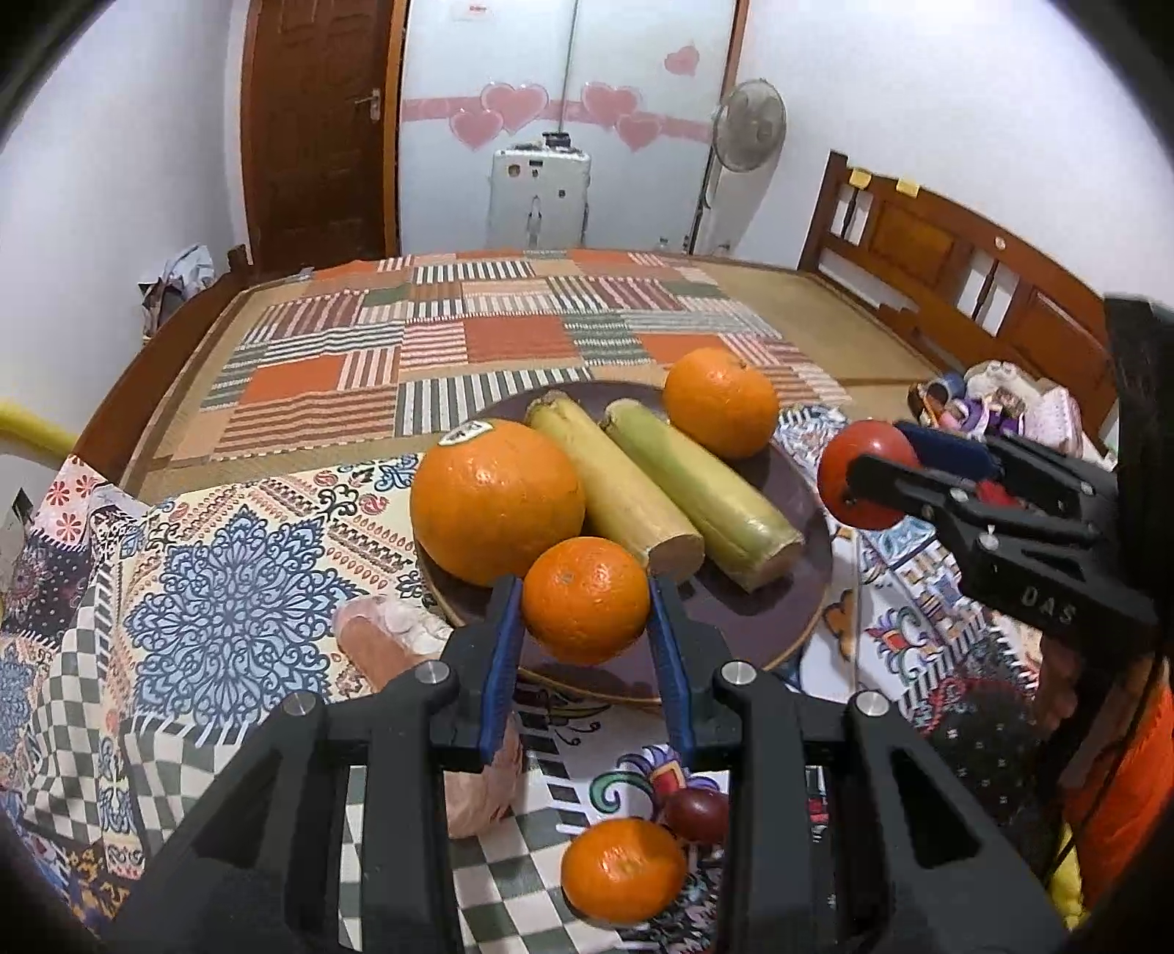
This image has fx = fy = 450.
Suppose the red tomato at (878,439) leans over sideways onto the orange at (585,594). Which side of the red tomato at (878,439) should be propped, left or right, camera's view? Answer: left
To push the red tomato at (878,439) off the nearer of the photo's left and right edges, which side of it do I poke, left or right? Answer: left
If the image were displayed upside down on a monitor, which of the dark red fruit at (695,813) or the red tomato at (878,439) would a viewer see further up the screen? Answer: the dark red fruit
